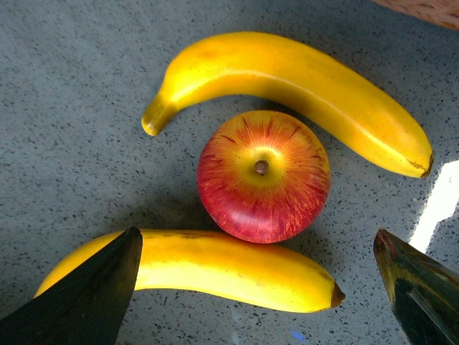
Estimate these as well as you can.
[request] how far away is the table banana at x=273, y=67 from the gripper's fingertips in x, y and z? use mm and camera axes x forward, y right, z down, measuring from the fingertips.
[reply] (85, 20, -93)
[request] Locate the apple relative to the gripper fingertips. Express the answer as x, y, z in mm on the camera axes x forward, y right, z down.
[reply] (40, 8, -25)
